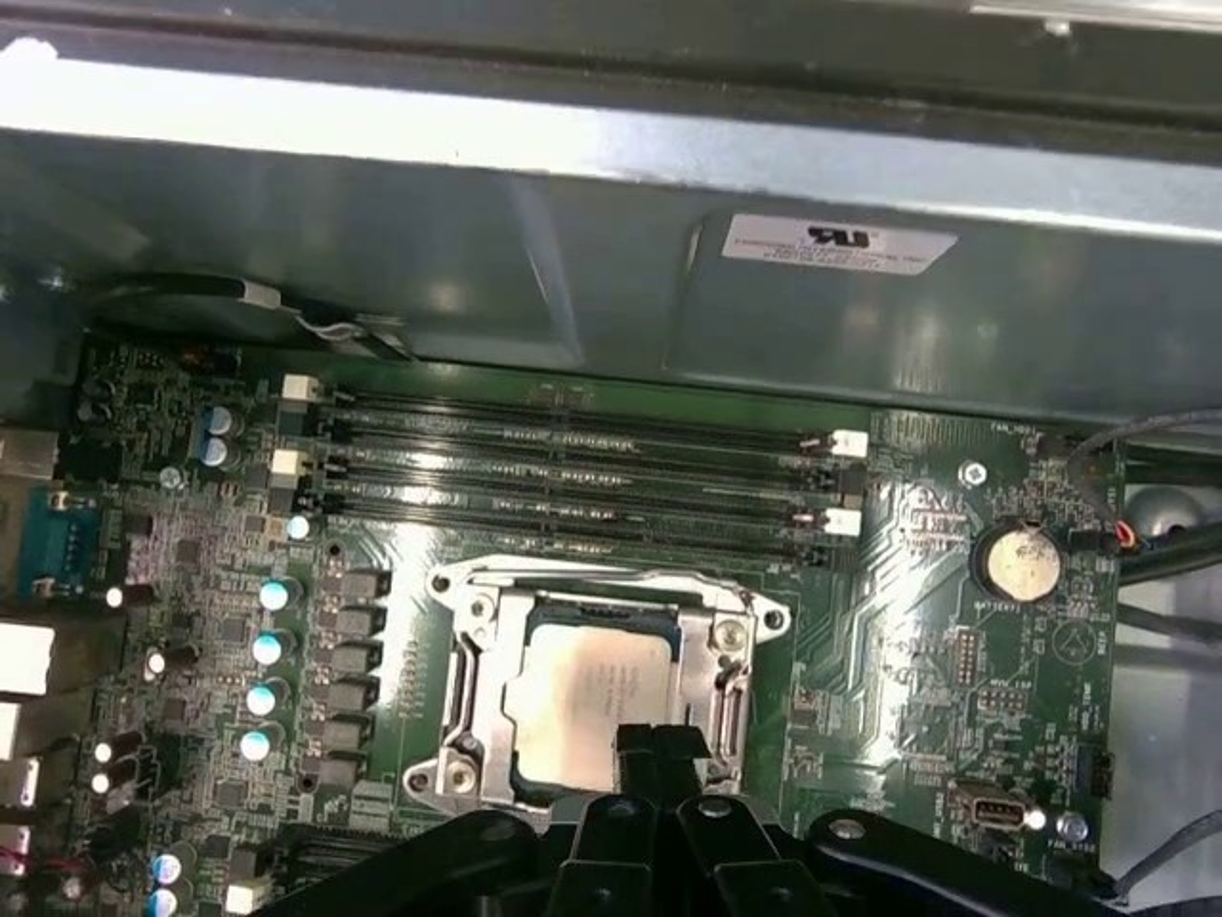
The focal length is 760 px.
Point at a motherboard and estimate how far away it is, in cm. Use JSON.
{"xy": [281, 514], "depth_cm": 20.8}
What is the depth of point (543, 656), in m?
0.208
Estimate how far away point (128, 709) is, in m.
0.217
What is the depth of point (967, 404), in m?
0.203
